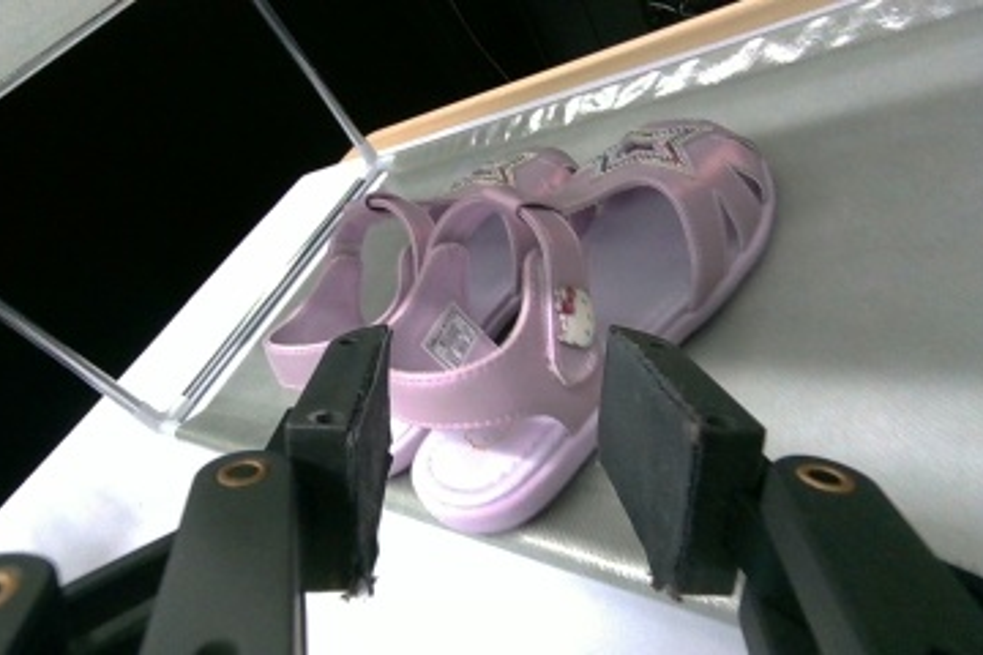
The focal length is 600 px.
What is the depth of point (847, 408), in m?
0.148
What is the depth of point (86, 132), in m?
1.031
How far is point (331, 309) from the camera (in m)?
0.239
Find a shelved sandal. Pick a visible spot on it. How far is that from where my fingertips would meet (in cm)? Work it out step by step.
Where the fingertips would meet: pixel (485, 362), depth: about 11.2 cm
Shelved sandal: pixel (501, 391), depth: about 14.5 cm
Forward = object depth - fingertip depth = 14.5 - 11.2 = 3.3 cm
Right of the fingertips: about 0.6 cm
Down from the fingertips: about 0.9 cm
Total distance = sqrt(forward^2 + right^2 + down^2) = sqrt(3.3^2 + 0.6^2 + 0.9^2) = 3.5 cm
